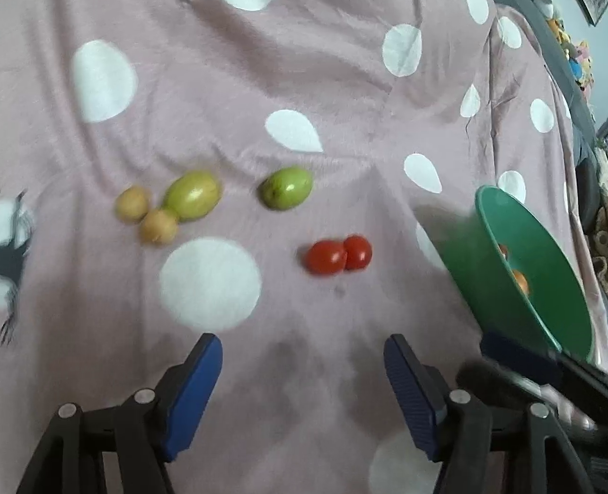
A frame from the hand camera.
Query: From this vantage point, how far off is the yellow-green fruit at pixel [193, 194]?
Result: 192 millimeters
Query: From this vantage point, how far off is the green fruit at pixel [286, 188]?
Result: 228 millimeters
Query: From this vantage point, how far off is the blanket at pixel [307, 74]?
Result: 262 millimeters
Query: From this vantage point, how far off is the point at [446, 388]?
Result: 76 millimeters
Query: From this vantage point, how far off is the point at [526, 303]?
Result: 150 millimeters
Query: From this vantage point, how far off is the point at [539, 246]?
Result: 278 millimeters
